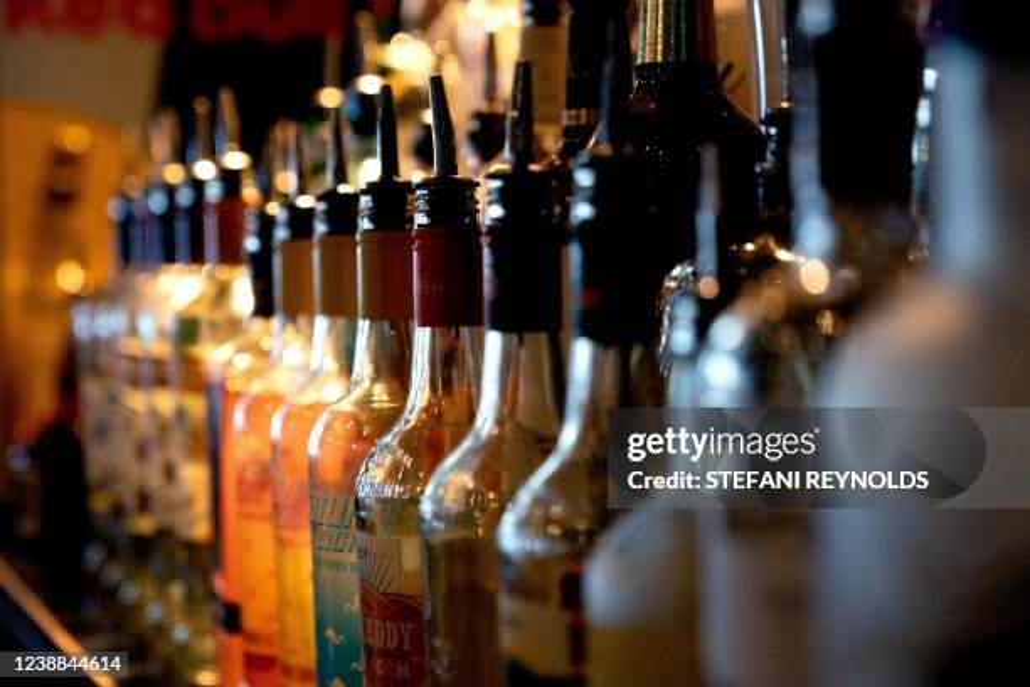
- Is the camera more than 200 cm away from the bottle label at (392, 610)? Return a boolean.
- False
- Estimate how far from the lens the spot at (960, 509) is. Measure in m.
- 0.859 m from the camera.
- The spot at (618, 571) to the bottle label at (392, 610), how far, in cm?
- That's roughly 22.0 cm.
